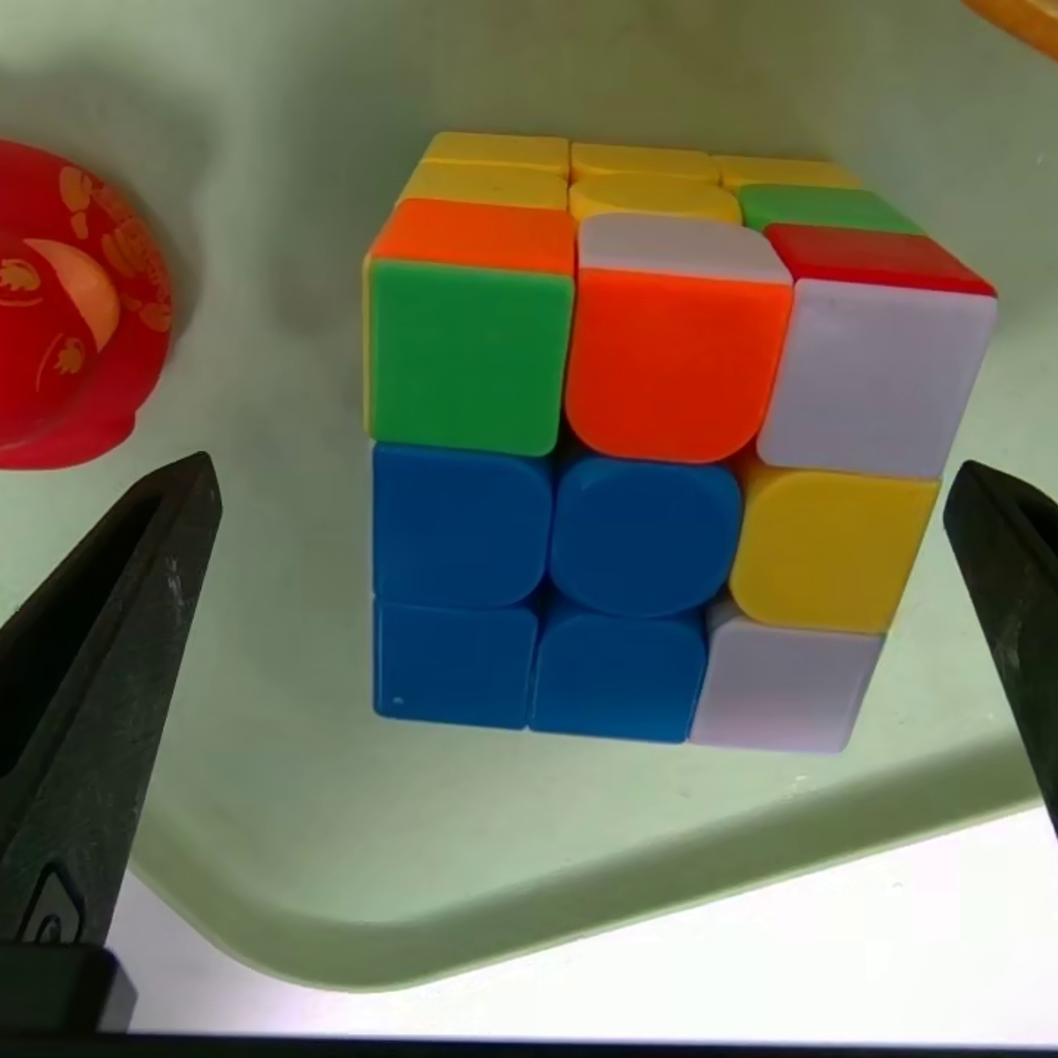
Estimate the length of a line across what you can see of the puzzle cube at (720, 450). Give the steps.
Real size ≈ 5.4 cm
Edges: (367, 419), (941, 470)
Size in the image = √((941 − 367)² + (470 − 419)²) = 576 px
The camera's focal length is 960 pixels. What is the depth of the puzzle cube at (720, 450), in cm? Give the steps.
Distance = focal length × real size / size in the image = 960 × 5.4 / 576 = 9.0 cm
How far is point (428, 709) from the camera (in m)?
0.109
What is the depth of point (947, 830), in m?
0.181
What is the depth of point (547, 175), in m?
0.108
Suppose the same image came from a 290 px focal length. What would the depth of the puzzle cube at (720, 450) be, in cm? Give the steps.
Distance = focal length × real size / size in the image = 290 × 5.4 / 576 = 2.7 cm
